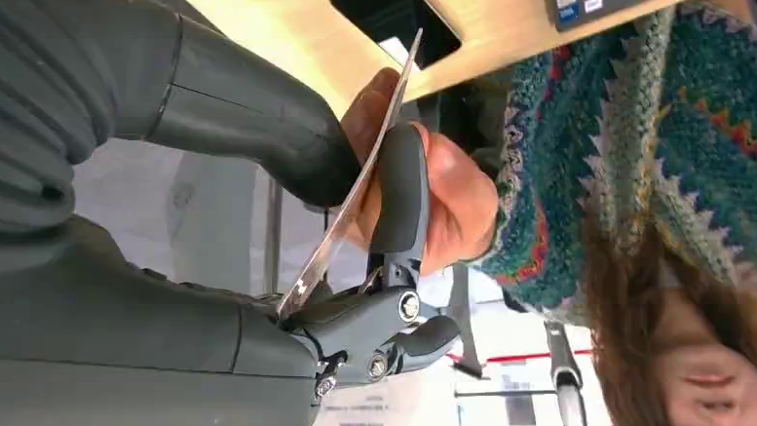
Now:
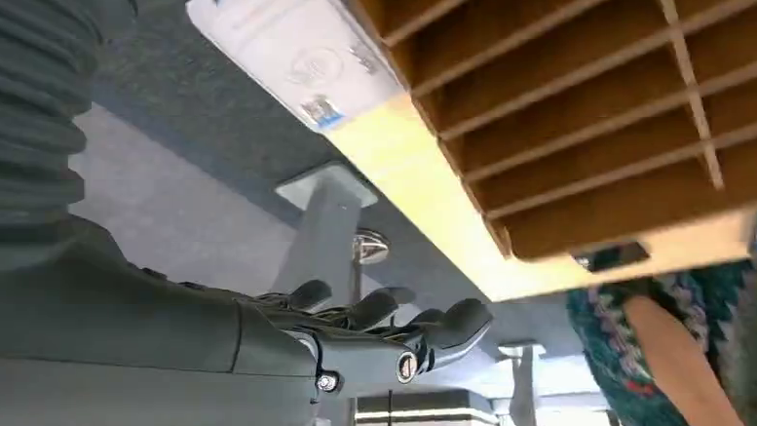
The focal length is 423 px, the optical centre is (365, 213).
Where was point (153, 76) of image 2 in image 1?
out of view
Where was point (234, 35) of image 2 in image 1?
out of view
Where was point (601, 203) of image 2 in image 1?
out of view
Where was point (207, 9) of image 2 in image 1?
out of view
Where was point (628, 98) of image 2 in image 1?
out of view
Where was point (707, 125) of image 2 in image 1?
out of view
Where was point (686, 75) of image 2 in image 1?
out of view
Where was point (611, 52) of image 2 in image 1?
out of view
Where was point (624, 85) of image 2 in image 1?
out of view
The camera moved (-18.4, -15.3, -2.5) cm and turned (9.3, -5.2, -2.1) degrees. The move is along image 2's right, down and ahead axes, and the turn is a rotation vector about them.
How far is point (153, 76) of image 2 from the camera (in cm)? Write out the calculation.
In image 1: out of view, so can't triangulate
Depth by eye: about 123.8 cm
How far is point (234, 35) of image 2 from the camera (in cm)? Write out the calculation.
In image 1: out of view, so can't triangulate
Depth by eye: about 24.3 cm
